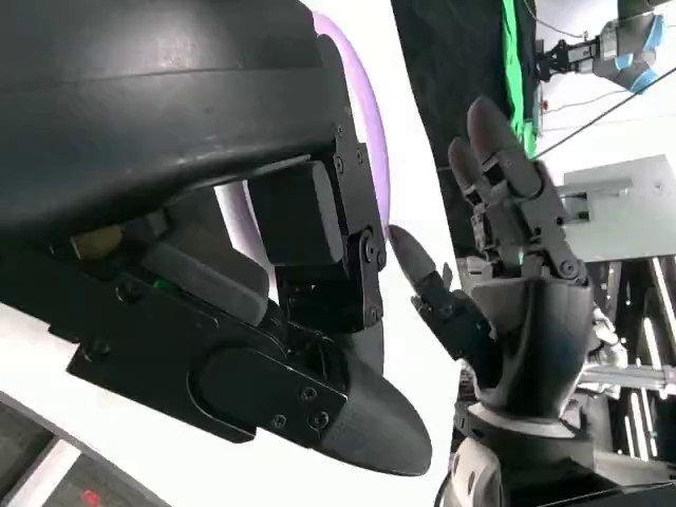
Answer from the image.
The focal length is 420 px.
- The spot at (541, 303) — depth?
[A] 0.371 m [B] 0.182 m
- B
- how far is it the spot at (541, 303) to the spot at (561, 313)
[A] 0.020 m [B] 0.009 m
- B
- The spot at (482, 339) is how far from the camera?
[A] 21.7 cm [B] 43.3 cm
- A
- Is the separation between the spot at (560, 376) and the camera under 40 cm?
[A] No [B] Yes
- B
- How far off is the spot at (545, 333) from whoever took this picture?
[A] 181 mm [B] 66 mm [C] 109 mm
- A
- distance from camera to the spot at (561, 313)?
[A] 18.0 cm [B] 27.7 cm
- A
